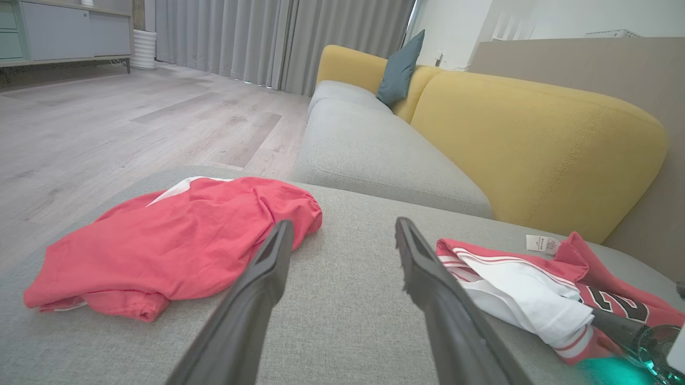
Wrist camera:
Please tell me whether pixel (568, 361) or pixel (458, 295) is farther from the camera. Answer in a sentence.
=> Depth comparison of pixel (568, 361) and pixel (458, 295): the farther is pixel (568, 361).
The jersey seen at (514, 278) is how far from the camera? Answer in a sentence.
=> From the lens, the jersey seen at (514, 278) is about 268 mm away.
Camera-to-pixel (212, 234) range? Answer in a sentence.
=> The distance between the lens and pixel (212, 234) is 250 mm.
Tell me which of pixel (477, 285) and pixel (564, 61) sits nearer to the lens. Answer in a sentence.
=> Of pixel (477, 285) and pixel (564, 61), nearest the camera position is pixel (477, 285).
Distance from camera: which is greater, pixel (74, 329) or pixel (613, 369)? Answer in a sentence.
=> For pixel (74, 329) versus pixel (613, 369), the deeper object is pixel (613, 369).
In the actual world, pixel (212, 234) is how far from the jersey seen at (514, 278)? Answer in a sentence.
=> distance from pixel (212, 234) to the jersey seen at (514, 278) is roughly 308 mm
